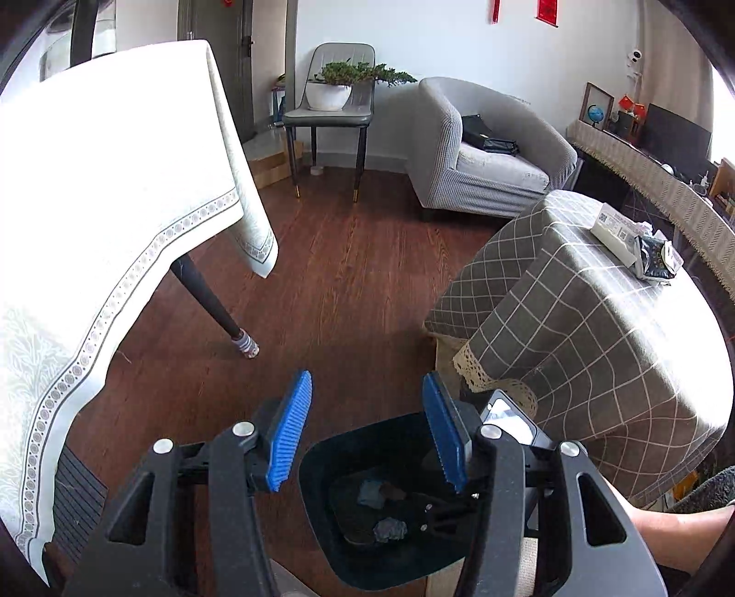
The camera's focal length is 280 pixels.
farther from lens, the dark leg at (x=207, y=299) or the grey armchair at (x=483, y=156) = The grey armchair
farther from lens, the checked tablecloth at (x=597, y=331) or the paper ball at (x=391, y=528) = The paper ball
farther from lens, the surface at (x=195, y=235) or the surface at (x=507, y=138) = The surface at (x=507, y=138)
